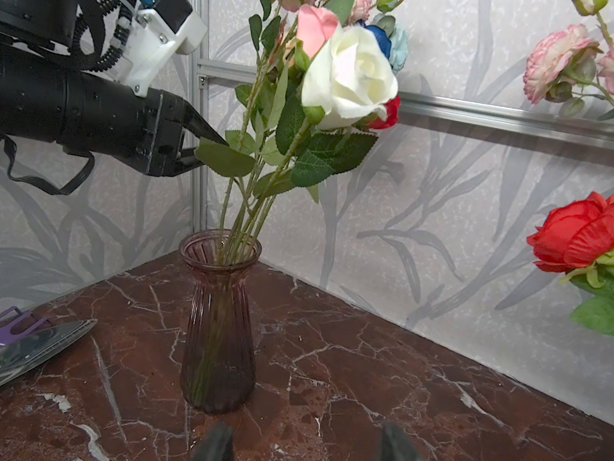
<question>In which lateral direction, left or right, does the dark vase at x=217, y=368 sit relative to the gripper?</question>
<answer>Left</answer>
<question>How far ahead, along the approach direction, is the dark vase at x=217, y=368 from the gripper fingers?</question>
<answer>28 centimetres</answer>
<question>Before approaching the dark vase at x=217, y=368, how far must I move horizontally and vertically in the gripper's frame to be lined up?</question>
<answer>10 centimetres to the left / 26 centimetres down</answer>
